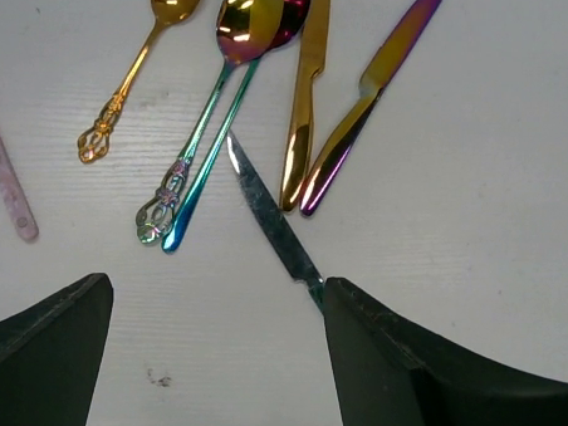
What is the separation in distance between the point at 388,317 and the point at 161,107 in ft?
0.865

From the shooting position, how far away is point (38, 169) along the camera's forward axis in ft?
1.027

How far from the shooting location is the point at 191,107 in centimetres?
33.4

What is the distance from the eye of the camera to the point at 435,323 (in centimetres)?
33.5

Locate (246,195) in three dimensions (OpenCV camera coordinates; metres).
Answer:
(-0.025, -0.012, 0.329)

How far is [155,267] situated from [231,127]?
107mm

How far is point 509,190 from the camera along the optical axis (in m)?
0.357

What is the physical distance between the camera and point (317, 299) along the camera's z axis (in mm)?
323

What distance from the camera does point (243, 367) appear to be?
1.027 feet

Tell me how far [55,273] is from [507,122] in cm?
32.7

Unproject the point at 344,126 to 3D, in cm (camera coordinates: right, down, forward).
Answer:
(4.1, -5.9, 34.4)

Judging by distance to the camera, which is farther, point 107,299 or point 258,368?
point 258,368

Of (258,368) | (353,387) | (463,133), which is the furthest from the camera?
(463,133)

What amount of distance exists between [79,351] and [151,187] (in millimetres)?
216

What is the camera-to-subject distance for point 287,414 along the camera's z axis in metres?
0.313

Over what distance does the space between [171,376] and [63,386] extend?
213 millimetres

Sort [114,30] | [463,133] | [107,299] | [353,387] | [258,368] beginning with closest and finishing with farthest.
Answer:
[353,387], [107,299], [258,368], [114,30], [463,133]

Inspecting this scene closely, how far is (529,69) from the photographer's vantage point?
0.373m

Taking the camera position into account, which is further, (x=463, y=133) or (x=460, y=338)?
(x=463, y=133)

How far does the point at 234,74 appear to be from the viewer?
1.121ft

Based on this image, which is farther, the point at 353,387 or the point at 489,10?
the point at 489,10

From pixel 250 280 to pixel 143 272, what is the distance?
70 mm

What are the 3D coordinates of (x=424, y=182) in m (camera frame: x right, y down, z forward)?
(0.095, -0.020, 0.349)
